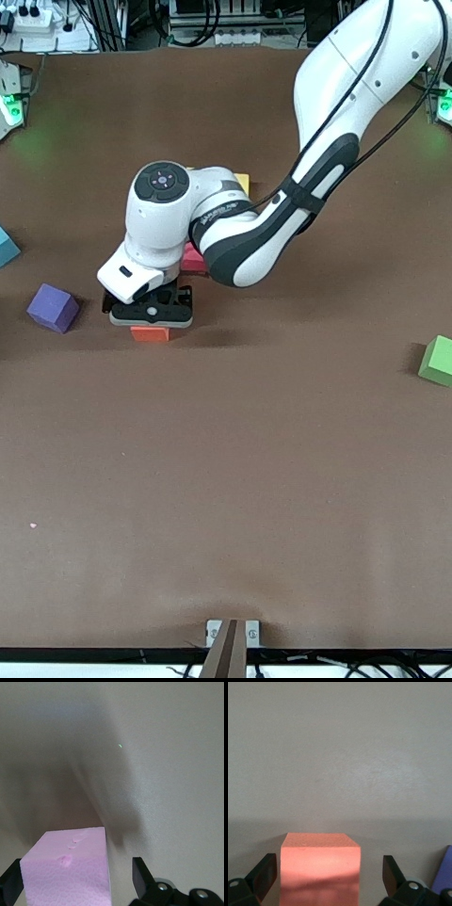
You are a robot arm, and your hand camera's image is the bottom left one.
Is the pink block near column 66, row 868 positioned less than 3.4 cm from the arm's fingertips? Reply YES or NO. NO.
